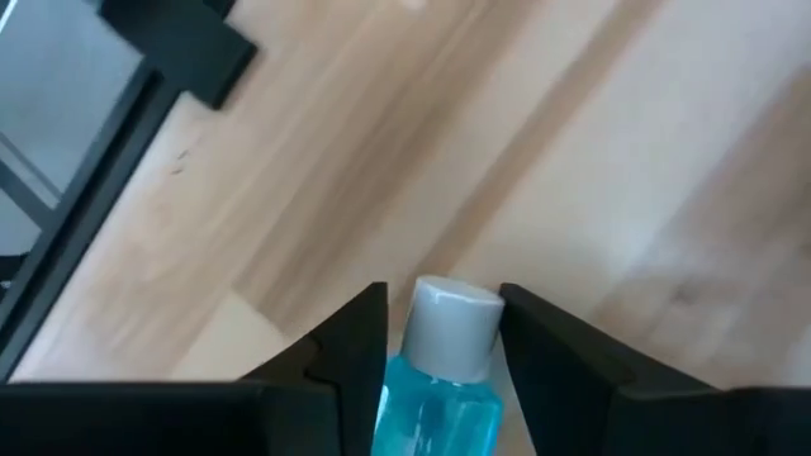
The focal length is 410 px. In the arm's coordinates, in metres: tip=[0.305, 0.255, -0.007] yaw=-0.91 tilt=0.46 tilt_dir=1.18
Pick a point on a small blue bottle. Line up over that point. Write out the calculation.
Small blue bottle: pixel (442, 381)
Where the gripper would land: (445, 298)
Gap right in the picture ≈ 0.000 m
Gap up in the picture ≈ -0.018 m
Picture right, in the arm's axes = (cos(yaw), sin(yaw)) = (cos(-0.91), sin(-0.91)) = (0.614, -0.790)
Picture up, in the arm's axes = (-sin(yaw), cos(yaw)) = (0.790, 0.614)
Move = gap right * picture right + gap up * picture up = 0.000 * (0.614, -0.790) + (-0.018) * (0.790, 0.614) = (-0.014, -0.011) m
Target = tip + move = (0.305, 0.255) + (-0.014, -0.011) = (0.291, 0.244) m
Distance to move = sqrt((-0.014)^2 + (-0.011)^2) = 0.018 m
Lined up to begin with (within 0.02 m)? 0.018 < 0.02, so yes
